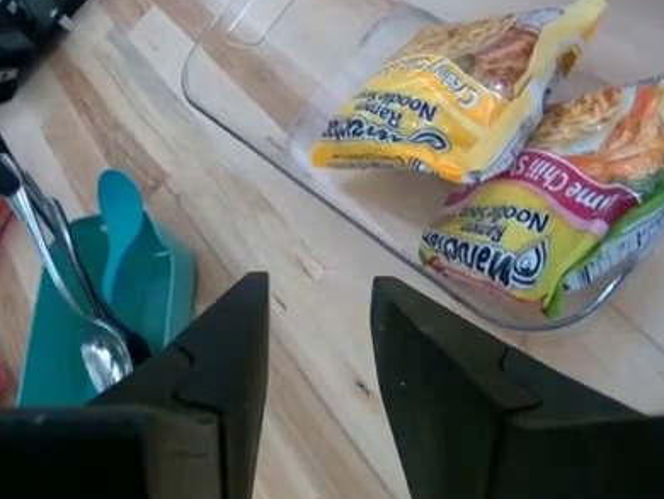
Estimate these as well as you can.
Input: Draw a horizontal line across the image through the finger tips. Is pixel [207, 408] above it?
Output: no
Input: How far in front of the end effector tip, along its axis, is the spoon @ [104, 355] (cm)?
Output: 23.1 cm
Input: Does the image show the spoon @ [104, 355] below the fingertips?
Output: yes
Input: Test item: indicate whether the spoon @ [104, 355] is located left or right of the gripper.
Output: left
